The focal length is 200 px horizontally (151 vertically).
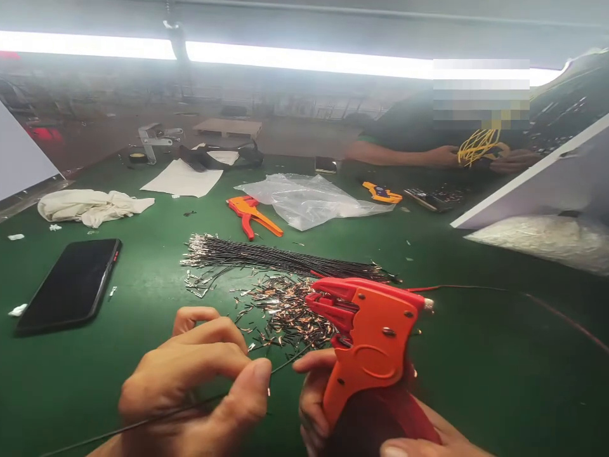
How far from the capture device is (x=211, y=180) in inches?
20.55

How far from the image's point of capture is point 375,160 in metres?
0.804

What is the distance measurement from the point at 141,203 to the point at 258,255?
31.2 centimetres

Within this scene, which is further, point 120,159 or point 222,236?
point 120,159

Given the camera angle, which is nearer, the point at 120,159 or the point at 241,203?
the point at 241,203

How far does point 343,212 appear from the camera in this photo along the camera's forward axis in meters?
0.493

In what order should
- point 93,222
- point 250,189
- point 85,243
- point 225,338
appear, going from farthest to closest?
1. point 250,189
2. point 93,222
3. point 85,243
4. point 225,338

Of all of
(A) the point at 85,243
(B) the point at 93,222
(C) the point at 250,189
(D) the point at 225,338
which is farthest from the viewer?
(C) the point at 250,189

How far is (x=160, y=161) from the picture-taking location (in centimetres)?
58.5

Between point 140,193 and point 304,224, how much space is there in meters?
0.399

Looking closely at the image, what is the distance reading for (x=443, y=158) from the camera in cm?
78.7

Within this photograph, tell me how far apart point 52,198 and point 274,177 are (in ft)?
1.458

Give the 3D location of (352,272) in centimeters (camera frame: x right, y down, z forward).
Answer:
(7.2, 9.4, 35.0)

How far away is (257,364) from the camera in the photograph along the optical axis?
106 mm

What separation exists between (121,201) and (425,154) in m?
0.916

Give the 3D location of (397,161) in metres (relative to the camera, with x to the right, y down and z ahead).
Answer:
(0.309, -0.309, 0.798)

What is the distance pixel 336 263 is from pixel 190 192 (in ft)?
1.327

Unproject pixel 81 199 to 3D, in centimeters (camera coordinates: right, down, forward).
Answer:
(-40.9, -7.2, 28.1)

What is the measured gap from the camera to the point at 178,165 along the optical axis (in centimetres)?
54.6

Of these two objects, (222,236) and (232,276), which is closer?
(232,276)

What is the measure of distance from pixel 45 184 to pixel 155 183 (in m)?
0.258

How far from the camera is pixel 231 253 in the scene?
1.055 feet

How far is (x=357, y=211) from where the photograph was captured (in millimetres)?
500
